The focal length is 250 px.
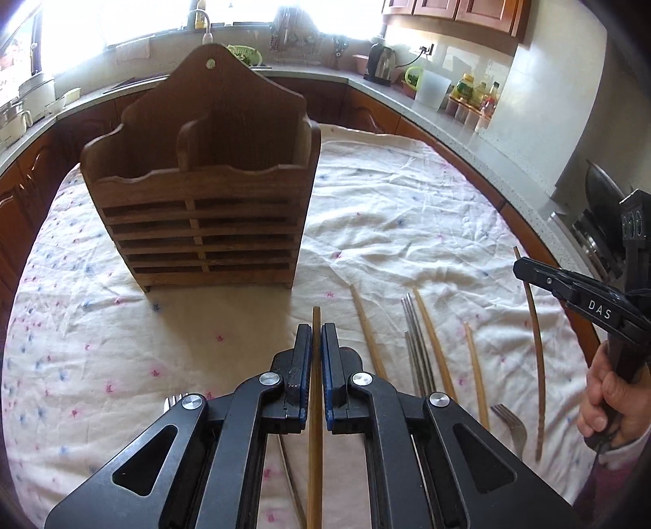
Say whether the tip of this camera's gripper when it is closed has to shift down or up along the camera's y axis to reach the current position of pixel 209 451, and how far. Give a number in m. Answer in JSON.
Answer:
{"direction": "down", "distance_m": 0.017}

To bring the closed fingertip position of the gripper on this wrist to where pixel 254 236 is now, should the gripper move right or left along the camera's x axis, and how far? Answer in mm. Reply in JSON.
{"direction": "left", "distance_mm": 40}

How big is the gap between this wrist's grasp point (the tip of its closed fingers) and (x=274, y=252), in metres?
0.077

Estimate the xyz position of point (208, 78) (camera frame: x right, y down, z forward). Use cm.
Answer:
(-7.2, -12.8, 12.5)

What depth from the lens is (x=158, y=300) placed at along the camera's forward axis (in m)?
0.187

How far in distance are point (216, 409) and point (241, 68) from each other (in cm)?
18.9

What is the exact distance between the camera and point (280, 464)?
5.04 inches

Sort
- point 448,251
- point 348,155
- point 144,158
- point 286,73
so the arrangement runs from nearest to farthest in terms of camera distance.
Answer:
1. point 144,158
2. point 448,251
3. point 348,155
4. point 286,73

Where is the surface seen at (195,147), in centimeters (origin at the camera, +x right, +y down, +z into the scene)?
(-6.4, -6.5, 11.5)

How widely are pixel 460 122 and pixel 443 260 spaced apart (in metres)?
0.892

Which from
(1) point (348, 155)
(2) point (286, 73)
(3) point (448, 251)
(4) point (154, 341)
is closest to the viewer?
(4) point (154, 341)

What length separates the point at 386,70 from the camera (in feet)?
3.106

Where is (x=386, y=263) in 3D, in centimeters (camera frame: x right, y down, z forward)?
(7.8, -0.4, 25.9)

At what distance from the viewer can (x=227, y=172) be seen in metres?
0.125

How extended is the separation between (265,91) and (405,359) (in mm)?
234

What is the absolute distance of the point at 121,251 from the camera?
0.488ft

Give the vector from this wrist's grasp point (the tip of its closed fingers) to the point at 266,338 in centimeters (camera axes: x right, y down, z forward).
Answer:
(-3.6, 2.1, 5.6)

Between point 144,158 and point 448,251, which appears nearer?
point 144,158

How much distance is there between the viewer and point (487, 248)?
31.2 cm

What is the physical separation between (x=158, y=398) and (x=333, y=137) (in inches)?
18.17

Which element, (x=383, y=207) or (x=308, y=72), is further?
(x=308, y=72)

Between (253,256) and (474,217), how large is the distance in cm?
37.4

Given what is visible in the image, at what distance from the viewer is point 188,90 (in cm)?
12.7

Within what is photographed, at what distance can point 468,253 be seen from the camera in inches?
11.63

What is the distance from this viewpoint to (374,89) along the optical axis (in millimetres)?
780

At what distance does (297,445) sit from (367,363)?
0.084 meters
